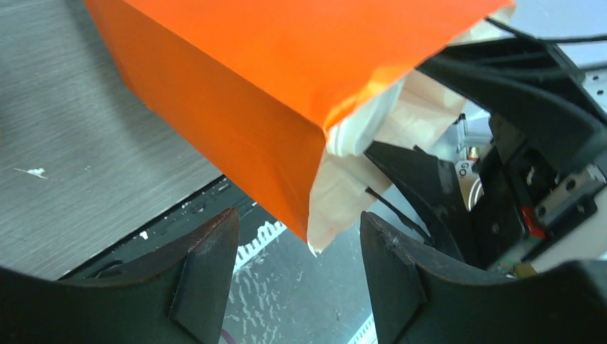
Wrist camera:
(1) Is the white lid leftward or rightward of the gripper? Tell me briefly.
Solution: Right, that's it.
(2) How far ahead of the fingertips is the white lid, measured along the gripper's pointing direction? Tell me briefly.
Solution: About 0.061 metres.
